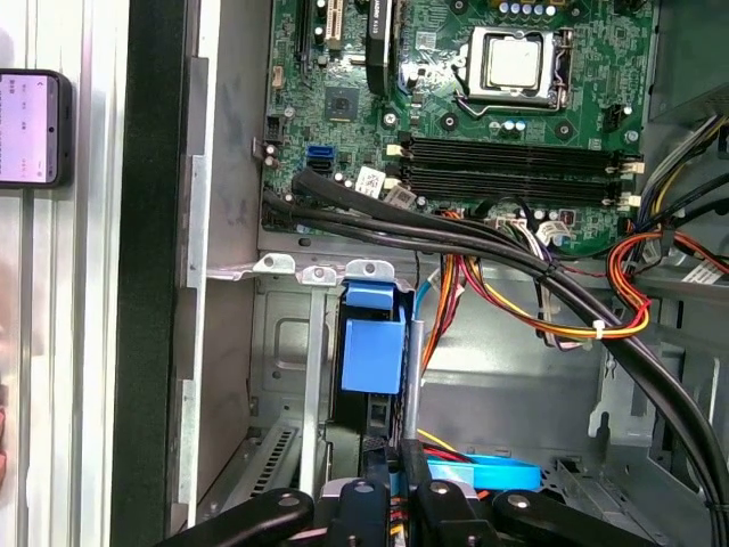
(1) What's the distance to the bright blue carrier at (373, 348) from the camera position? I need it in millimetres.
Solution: 162
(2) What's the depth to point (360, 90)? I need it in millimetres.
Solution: 295
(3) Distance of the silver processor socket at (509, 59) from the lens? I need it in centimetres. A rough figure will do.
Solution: 29
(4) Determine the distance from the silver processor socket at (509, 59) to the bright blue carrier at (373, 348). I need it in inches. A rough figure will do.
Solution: 9
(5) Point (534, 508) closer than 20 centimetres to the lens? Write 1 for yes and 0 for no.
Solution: 1
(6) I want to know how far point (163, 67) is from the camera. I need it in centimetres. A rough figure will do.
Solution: 14
